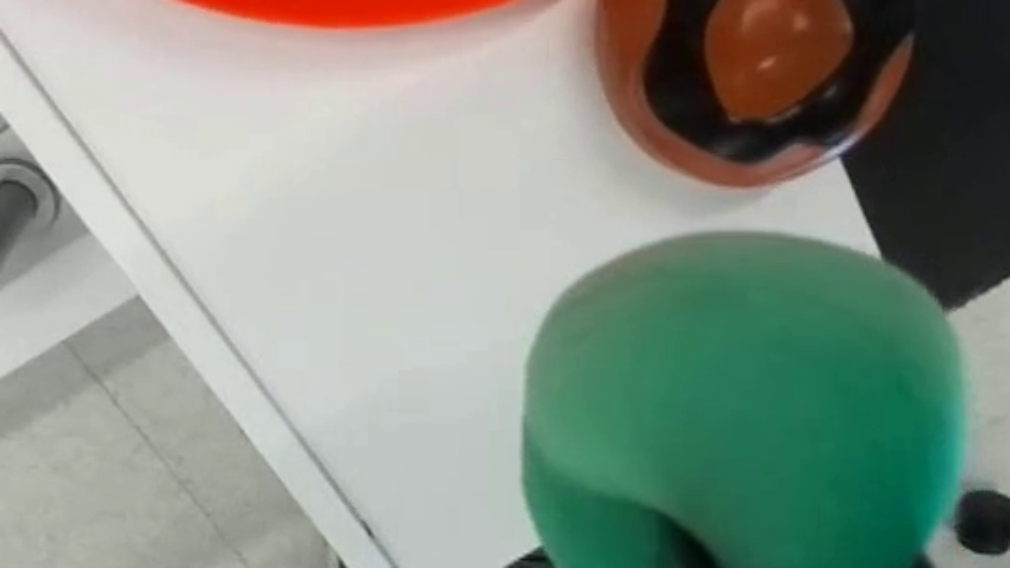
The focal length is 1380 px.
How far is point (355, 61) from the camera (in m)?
0.275
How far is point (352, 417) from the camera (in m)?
0.305
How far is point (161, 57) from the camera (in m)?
0.270
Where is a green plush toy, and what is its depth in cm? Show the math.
Pixel: (746, 357)
Opposite edges: (529, 363), (928, 537)
Size in the image = sqrt((928 - 529)^2 + (537 - 363)^2) = 435 px
True size ≈ 5.2 cm
Distance = focal length * true size / size in the image = 1380 * 5.2 / 435 = 16.5 cm
